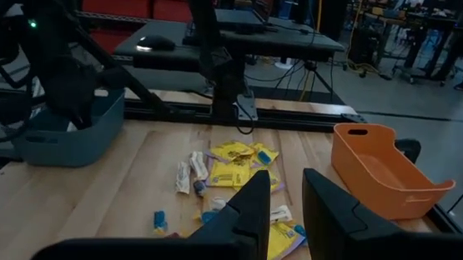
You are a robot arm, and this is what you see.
<question>For the yellow packet at <233, 149>, the stationary target, which direction must the orange bin at <385, 188> be moved horizontally in the image? Return JSON.</question>
<answer>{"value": "left"}</answer>
<question>Moving the gripper 0.6m ahead, are its fingertips carried past the orange bin at <385, 188>? Return JSON.</question>
<answer>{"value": true}</answer>
